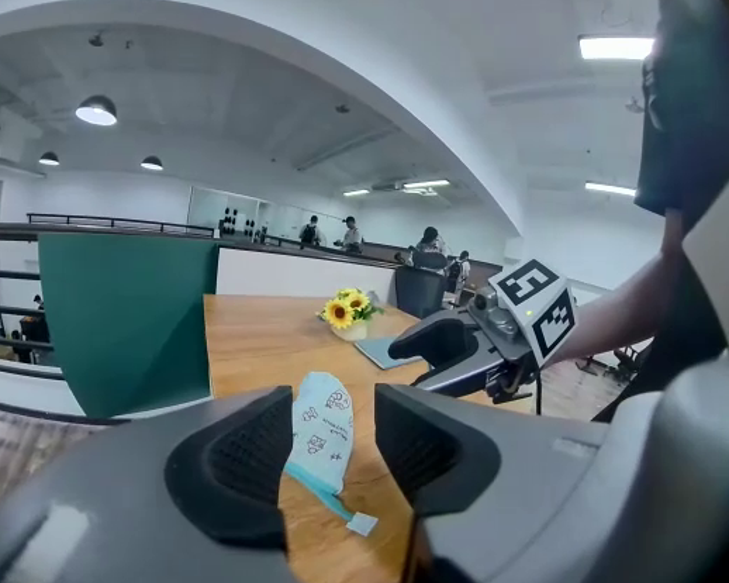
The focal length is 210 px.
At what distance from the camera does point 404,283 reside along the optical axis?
150.5cm

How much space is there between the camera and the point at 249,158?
435.4 centimetres

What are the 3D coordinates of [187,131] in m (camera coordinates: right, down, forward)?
(-3.733, -3.495, 2.950)

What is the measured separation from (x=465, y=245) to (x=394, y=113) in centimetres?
407.0

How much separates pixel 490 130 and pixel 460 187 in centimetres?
239.3

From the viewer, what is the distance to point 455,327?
25.0 cm

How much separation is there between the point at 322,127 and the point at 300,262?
375.1 centimetres

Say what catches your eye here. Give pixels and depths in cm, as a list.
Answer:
- pouch [322, 431]: 28.8 cm

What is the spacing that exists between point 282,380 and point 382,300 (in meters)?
1.11

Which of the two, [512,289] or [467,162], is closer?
[512,289]

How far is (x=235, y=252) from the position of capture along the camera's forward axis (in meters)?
0.78

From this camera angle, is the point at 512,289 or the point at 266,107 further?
the point at 266,107

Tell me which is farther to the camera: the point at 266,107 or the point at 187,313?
the point at 266,107

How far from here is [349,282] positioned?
4.106 feet

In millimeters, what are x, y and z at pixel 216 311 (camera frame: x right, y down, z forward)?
(-504, 75, 621)

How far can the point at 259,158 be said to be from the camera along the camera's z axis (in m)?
4.50

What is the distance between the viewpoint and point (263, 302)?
0.84 metres

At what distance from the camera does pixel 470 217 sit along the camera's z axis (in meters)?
4.71
